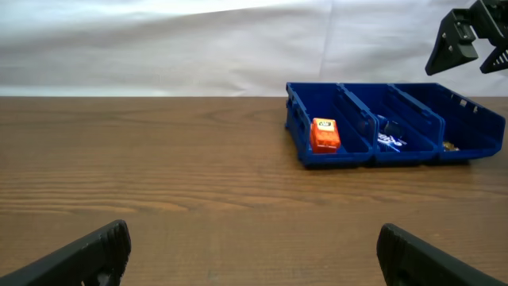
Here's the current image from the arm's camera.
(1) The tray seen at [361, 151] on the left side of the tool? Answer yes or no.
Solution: no
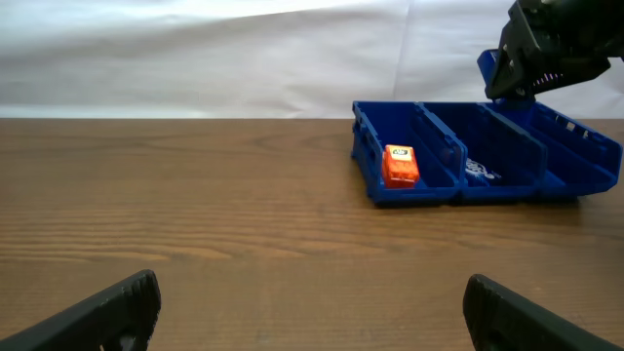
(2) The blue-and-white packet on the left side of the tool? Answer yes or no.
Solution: no
